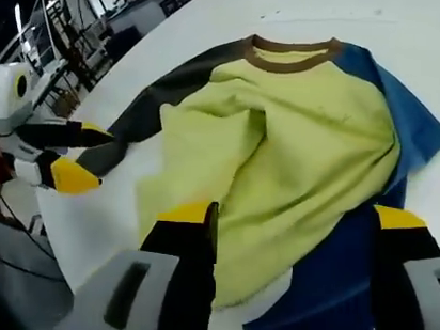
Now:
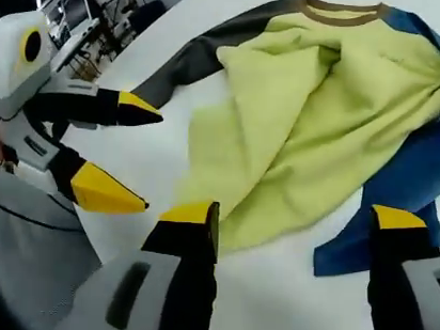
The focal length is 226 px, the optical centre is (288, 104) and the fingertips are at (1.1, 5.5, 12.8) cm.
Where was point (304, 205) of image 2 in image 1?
[235, 283]
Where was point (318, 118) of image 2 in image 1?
[249, 194]
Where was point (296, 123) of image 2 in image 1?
[226, 201]
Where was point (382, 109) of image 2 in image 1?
[314, 188]
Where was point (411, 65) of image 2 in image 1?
[356, 125]
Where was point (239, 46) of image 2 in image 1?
[179, 105]
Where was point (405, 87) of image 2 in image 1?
[344, 156]
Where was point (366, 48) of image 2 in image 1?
[306, 106]
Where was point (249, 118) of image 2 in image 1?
[183, 191]
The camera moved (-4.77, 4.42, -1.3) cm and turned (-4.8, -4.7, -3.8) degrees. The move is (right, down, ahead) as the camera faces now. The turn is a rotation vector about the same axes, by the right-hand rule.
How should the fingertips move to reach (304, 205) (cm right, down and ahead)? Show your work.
Same point in image 1: (235, 283)
Lens distortion: too large to triangulate
Depth ≈ 14.8 cm
Right of the camera ≈ 1.2 cm
Down from the camera ≈ 7.2 cm
Offset = (right, down, depth) − fingertips = (1.2, 7.2, 14.8) − (1.1, 5.5, 12.8) = (0.1, 1.7, 2.0) cm
Is that point where the fingertips would close? no
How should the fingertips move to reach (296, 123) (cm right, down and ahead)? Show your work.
Same point in image 1: (226, 201)
Lens distortion: too large to triangulate
Depth ≈ 19.8 cm
Right of the camera = (x − centre x) × depth ÷ focal length = (296 − 288) × 19.8 ÷ 226 = 0.7 cm
Down from the camera = (y − centre y) × depth ÷ focal length = (123 − 104) × 19.8 ÷ 226 = 1.7 cm
Offset = (right, down, depth) − fingertips = (0.7, 1.7, 19.8) − (1.1, 5.5, 12.8) = (-0.4, -3.8, 7.0) cm
Is that point where the fingertips would close? no
